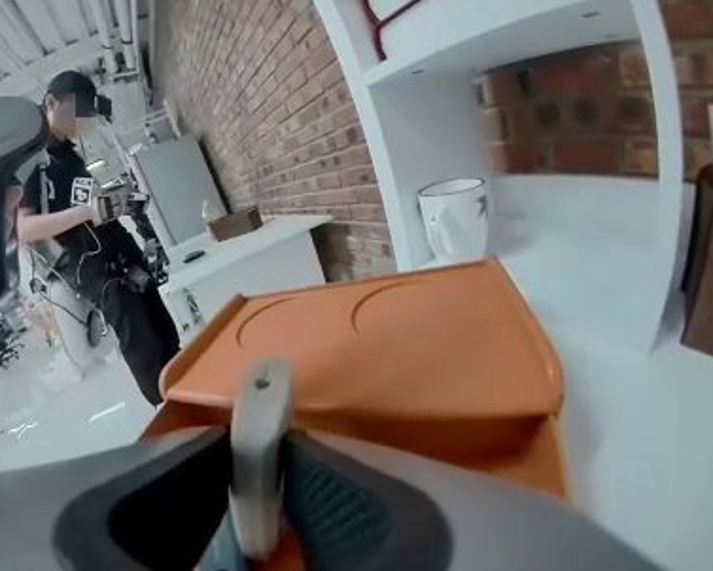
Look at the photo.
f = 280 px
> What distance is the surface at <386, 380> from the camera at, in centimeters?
about 15.3 cm
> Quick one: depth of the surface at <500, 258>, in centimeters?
about 37.0 cm
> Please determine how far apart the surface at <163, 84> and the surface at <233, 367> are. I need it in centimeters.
about 326.1 cm
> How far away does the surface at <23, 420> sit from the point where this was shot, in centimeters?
about 116.3 cm
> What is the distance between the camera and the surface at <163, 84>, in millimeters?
about 2033 mm
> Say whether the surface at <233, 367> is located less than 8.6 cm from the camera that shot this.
no
